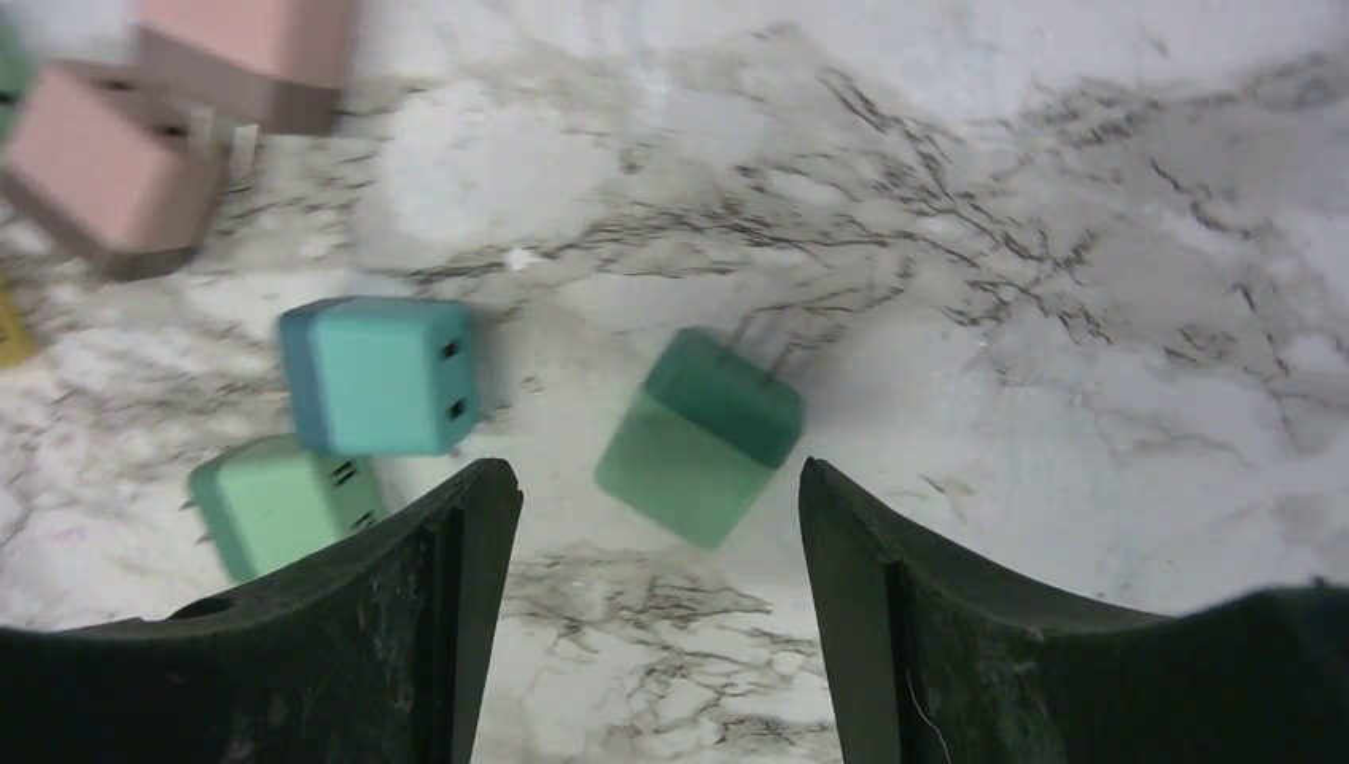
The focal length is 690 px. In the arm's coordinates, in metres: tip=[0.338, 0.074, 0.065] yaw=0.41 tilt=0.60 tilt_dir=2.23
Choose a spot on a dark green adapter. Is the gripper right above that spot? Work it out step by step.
Dark green adapter: pixel (700, 433)
Where the gripper would land: (676, 429)
Gap right in the picture ≈ 0.006 m
Gap up in the picture ≈ -0.001 m
Picture right, in the arm's axes = (cos(yaw), sin(yaw)) = (cos(0.41), sin(0.41)) = (0.917, 0.399)
Picture up, in the arm's axes = (-sin(yaw), cos(yaw)) = (-0.399, 0.917)
Move = gap right × picture right + gap up × picture up = 0.006 × (0.917, 0.399) + (-0.001) × (-0.399, 0.917) = (0.006, 0.001) m
New position = tip + move = (0.338, 0.074) + (0.006, 0.001) = (0.344, 0.075) m
Length of the move = √(0.006² + 0.001²) = 0.006 m
Lined up (within 0.02 m)? 0.006 < 0.02, so yes
